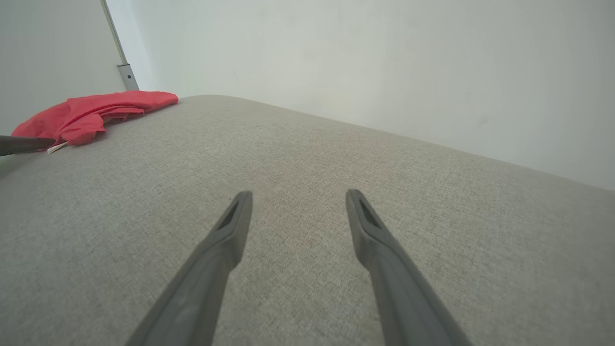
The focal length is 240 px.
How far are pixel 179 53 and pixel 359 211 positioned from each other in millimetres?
923

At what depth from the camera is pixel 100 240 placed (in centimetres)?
13.9

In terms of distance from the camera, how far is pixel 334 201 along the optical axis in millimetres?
163

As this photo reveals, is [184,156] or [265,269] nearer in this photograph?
[265,269]

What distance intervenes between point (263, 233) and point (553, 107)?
41.9cm

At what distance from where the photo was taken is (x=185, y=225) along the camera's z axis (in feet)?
0.472

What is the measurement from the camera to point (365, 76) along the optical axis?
1.449 feet

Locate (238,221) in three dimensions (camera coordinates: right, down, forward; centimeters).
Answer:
(-2.6, 1.2, 8.8)

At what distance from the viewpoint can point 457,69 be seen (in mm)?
352

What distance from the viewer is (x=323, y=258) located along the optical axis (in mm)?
120

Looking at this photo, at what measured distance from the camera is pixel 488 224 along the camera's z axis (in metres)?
0.140

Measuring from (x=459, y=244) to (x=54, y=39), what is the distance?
1.137 meters

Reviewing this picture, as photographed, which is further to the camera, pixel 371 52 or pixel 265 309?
pixel 371 52

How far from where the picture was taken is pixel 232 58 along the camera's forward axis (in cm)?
62.8

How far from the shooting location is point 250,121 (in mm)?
318

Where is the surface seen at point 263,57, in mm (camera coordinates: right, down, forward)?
(-110, -323, 568)

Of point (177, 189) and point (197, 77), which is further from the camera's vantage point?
point (197, 77)

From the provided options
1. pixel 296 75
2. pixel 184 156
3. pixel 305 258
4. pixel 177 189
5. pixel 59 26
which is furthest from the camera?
pixel 59 26

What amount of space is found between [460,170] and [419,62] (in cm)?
27.2

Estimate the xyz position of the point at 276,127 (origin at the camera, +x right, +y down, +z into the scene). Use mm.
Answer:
(-41, -79, 295)

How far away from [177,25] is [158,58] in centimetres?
19.9

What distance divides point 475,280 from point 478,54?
0.365 meters

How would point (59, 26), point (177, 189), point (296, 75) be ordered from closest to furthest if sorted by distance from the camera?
1. point (177, 189)
2. point (296, 75)
3. point (59, 26)
